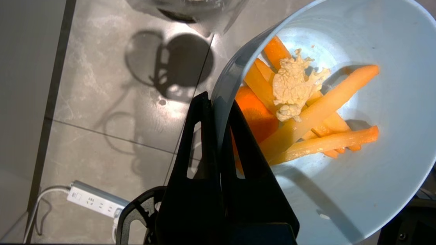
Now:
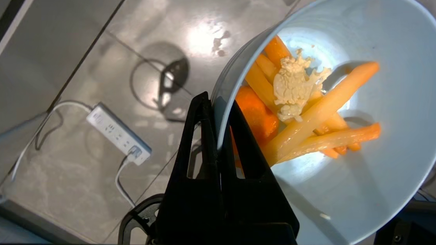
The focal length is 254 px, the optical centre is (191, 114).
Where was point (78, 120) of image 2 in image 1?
[63, 201]
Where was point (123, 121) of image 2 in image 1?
[101, 189]
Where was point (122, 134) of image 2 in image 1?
[103, 202]
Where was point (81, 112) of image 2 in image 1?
[62, 194]
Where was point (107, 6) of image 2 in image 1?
[32, 118]
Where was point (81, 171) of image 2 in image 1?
[84, 241]
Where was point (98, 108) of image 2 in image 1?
[74, 187]
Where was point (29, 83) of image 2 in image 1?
out of view
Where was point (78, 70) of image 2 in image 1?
[45, 160]
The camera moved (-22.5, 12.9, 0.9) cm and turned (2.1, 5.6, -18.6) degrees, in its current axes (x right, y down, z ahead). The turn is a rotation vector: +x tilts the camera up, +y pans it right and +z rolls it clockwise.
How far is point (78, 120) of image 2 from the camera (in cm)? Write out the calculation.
In image 1: (63, 201)
Lens distortion: small
Without the rotation = (63, 201) rotated by (-2.1, -5.6, 18.6) degrees = (4, 164)
Shift in x = 4 − 78 = -74 px
Pixels from centre = 4 − 191 = -187 px
Depth = (focal length × move right − pixels from centre × move ahead) ÷ shift = (254 × (-22.5) − (-187) × 0.9) ÷ (-74) = (-5715 − (-168.3)) ÷ (-74) = -5546.7 ÷ (-74) = 75.0 cm
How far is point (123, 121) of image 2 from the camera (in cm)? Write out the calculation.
In image 1: (101, 189)
Lens distortion: small
Without the rotation = (101, 189) rotated by (-2.1, -5.6, 18.6) degrees = (49, 164)
Shift in x = 49 − 123 = -74 px
Pixels from centre = 49 − 191 = -142 px
Depth = (focal length × move right − pixels from centre × move ahead) ÷ shift = (254 × (-22.5) − (-142) × 0.9) ÷ (-74) = (-5715 − (-127.8)) ÷ (-74) = -5587.2 ÷ (-74) = 75.5 cm
